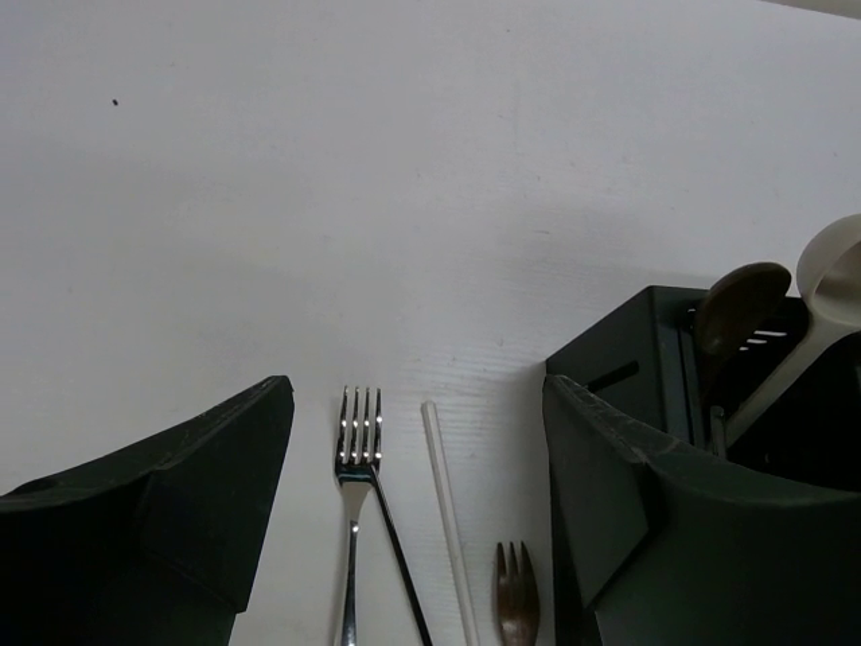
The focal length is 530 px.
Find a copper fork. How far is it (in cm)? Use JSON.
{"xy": [518, 606], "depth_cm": 29.0}
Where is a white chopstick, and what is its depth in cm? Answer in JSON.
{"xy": [428, 409], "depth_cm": 31.7}
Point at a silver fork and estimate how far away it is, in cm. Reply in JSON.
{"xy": [357, 463], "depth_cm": 30.4}
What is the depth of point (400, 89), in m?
0.391
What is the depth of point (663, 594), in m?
0.073
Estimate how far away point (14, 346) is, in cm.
29.7
